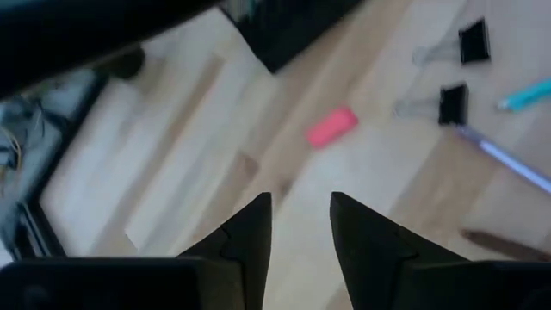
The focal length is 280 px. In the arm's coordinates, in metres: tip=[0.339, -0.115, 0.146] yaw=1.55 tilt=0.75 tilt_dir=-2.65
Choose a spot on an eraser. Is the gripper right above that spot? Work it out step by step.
Eraser: at (333, 126)
Going straight down, the gripper lands at: (363, 224)
Error right in the picture ≈ -0.020 m
Error up in the picture ≈ 0.094 m
Picture right, in the arm's axes = (cos(yaw), sin(yaw)) = (cos(1.55), sin(1.55)) = (0.021, 1.000)
Picture up, in the arm's axes = (-sin(yaw), cos(yaw)) = (-1.000, 0.021)
Move = error right · picture right + error up · picture up = -0.020 · (0.021, 1.000) + 0.094 · (-1.000, 0.021) = (-0.094, -0.018) m
Target = tip + move = (0.339, -0.115) + (-0.094, -0.018) = (0.245, -0.133) m
Length of the move = √((-0.094)² + (-0.018)²) = 0.096 m
Lined up (within 0.02 m)? 0.096 ≥ 0.02, so no
